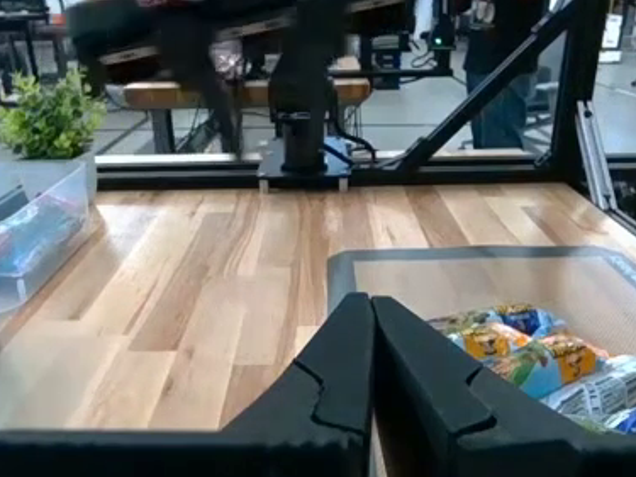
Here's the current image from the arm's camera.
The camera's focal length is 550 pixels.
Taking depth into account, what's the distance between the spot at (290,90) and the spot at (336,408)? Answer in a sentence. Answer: It comes to 670 mm.
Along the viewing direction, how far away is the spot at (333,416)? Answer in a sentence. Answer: I'd estimate 61 mm.
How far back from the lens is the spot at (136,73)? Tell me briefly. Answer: 311 mm.
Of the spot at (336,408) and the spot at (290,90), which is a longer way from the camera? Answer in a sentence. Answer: That's the spot at (290,90).
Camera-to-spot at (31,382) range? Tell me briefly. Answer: About 385 mm from the camera.
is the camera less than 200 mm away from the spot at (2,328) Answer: No
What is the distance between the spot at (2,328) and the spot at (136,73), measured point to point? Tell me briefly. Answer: Best guess: 266 mm.
